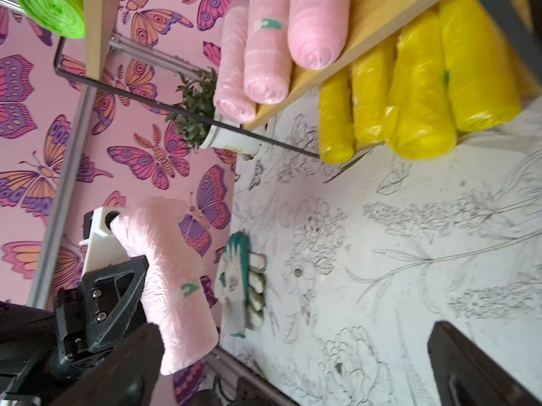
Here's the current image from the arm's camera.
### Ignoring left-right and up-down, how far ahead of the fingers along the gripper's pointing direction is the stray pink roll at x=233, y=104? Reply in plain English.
Close to 26.4 cm.

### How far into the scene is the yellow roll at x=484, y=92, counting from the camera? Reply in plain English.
Maybe 25.0 cm.

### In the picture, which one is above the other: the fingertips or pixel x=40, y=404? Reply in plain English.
In the picture, the fingertips are above pixel x=40, y=404.

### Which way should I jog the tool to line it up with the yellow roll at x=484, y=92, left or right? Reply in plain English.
Right.

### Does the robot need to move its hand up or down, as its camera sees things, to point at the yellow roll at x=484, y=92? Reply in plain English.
Go up to aim at the yellow roll at x=484, y=92.

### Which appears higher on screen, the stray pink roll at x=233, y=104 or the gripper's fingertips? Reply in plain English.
In the camera image, the stray pink roll at x=233, y=104 appears higher than the gripper's fingertips.

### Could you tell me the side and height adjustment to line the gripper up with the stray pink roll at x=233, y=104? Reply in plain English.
Move 7.3 cm to the left and 1.8 cm up to align with the stray pink roll at x=233, y=104.

